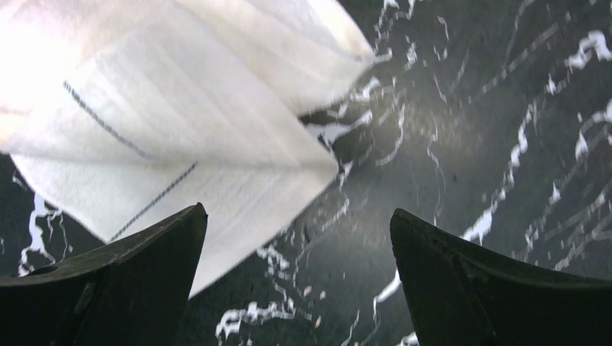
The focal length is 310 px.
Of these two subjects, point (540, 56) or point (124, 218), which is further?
point (124, 218)

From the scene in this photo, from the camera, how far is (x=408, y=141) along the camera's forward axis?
197 millimetres

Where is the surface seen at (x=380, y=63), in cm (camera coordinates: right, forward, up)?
(4.8, 18.5, 6.7)

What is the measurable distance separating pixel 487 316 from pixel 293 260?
0.160 metres

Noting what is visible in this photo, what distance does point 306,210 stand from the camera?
0.211 meters

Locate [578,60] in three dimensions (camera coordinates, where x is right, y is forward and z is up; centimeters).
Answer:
(16.5, 18.3, 6.9)

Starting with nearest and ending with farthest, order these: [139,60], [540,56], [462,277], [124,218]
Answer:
1. [462,277]
2. [139,60]
3. [540,56]
4. [124,218]

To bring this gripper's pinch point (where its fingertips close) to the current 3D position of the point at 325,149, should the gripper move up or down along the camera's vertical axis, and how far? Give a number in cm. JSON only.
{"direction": "up", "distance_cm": 3.6}

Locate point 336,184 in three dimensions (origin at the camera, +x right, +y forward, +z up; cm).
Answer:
(2.4, 20.6, -0.6)

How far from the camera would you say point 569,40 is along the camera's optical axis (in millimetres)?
180

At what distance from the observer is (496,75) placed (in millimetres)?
186

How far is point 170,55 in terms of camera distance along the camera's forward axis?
149 millimetres

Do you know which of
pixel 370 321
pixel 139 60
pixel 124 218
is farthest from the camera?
pixel 370 321

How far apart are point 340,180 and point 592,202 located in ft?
0.559

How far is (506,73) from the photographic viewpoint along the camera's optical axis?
7.31 inches

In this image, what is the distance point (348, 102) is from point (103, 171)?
159 millimetres

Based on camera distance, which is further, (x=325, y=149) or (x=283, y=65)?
(x=325, y=149)

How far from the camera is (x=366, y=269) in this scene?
0.222 meters

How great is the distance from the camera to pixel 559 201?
20.6 cm

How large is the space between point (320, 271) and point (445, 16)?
180 mm

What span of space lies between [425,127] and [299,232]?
0.351 ft

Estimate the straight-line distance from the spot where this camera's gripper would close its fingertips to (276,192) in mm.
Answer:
57

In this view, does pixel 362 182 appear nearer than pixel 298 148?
No

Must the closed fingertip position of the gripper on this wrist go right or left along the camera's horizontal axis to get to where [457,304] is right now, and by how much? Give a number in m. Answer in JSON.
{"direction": "right", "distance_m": 0.044}

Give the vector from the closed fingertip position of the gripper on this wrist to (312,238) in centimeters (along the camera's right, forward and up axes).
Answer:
(1.0, 6.7, -2.4)

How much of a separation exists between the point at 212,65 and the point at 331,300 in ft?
0.583

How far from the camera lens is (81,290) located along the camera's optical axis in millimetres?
67
